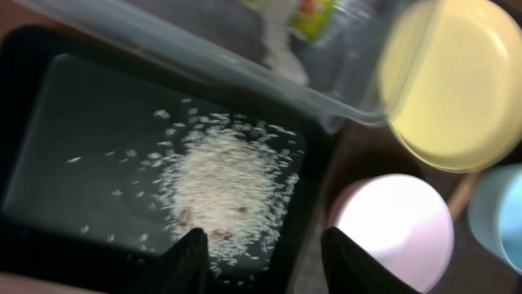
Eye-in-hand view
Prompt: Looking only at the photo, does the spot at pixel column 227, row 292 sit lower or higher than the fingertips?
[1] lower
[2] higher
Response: [1] lower

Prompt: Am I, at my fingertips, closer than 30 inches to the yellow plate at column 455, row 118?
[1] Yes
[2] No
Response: [1] Yes

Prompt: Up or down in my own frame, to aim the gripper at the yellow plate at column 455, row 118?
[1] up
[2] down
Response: [2] down

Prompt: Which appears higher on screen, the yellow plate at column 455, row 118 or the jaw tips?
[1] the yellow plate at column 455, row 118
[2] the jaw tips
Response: [1] the yellow plate at column 455, row 118

